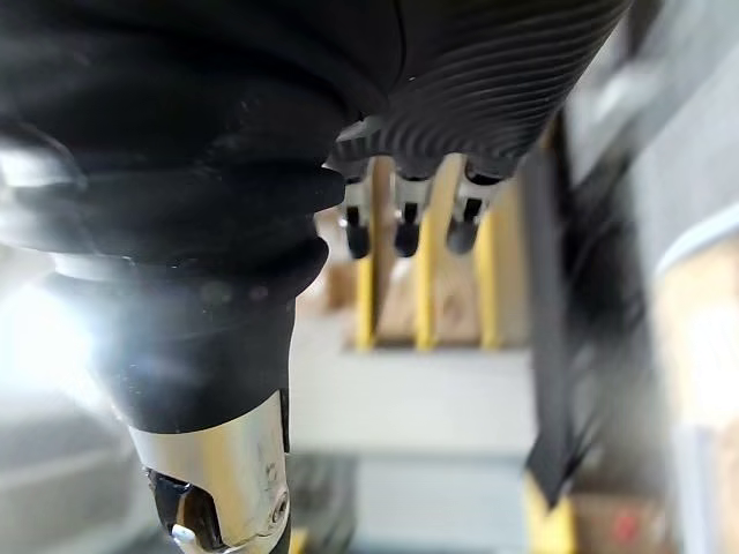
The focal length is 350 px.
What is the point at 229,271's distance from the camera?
0.202 ft

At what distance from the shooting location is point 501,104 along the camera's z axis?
77 millimetres

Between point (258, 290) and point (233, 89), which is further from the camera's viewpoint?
point (258, 290)

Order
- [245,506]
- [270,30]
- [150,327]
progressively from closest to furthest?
[270,30] < [150,327] < [245,506]

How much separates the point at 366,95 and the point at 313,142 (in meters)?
0.015

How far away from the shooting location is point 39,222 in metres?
0.048

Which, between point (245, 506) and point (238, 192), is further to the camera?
point (245, 506)

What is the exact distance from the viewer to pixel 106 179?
4.8 cm

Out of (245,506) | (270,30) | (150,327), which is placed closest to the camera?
(270,30)

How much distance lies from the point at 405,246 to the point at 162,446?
0.400 ft

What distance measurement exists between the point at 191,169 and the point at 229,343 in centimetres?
3.4

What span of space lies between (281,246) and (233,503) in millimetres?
65

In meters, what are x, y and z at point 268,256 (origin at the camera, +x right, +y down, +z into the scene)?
(-0.017, -0.006, 0.064)

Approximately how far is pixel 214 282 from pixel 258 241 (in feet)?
0.034

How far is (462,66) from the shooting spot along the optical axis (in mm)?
66

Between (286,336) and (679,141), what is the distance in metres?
1.186

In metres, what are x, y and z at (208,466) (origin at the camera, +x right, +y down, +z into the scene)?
(-0.035, 0.040, 0.079)

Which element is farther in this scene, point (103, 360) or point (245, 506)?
point (245, 506)

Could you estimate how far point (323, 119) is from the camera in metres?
0.057

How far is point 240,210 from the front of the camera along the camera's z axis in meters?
0.054

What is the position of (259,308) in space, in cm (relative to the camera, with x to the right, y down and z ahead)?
(-2.0, 0.3, 6.8)

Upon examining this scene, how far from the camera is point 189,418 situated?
2.88 inches

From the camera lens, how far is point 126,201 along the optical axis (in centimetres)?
4.9
